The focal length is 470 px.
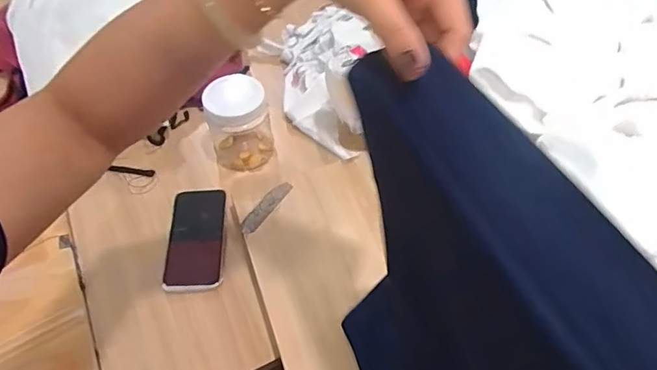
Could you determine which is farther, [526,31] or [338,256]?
[526,31]

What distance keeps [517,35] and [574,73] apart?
106 millimetres

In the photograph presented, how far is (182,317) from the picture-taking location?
1.989 ft

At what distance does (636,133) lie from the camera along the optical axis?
67.1 centimetres

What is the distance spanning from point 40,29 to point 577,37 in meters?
0.904

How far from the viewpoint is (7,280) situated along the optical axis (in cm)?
62.0

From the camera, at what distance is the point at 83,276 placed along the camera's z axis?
0.627m

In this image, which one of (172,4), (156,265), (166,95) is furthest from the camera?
(156,265)

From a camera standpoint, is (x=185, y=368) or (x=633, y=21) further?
(x=633, y=21)

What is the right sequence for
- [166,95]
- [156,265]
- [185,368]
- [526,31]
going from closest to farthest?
[166,95] < [185,368] < [156,265] < [526,31]

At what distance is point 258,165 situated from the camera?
0.766 meters

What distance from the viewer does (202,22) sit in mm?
321

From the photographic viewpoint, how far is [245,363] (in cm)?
57.6

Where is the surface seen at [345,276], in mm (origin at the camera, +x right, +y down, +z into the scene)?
(23, 121, 625)

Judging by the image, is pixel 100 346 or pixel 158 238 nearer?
pixel 100 346

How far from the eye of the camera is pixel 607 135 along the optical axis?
67.9 centimetres

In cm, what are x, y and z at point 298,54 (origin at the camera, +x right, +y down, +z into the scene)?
(-5.8, -25.4, 92.1)

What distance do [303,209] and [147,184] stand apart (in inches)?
10.25

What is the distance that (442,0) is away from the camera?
260mm

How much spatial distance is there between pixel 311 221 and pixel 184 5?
393 millimetres

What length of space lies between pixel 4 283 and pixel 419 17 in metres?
0.623

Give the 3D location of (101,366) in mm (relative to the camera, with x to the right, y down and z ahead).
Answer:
(-269, 215, 559)
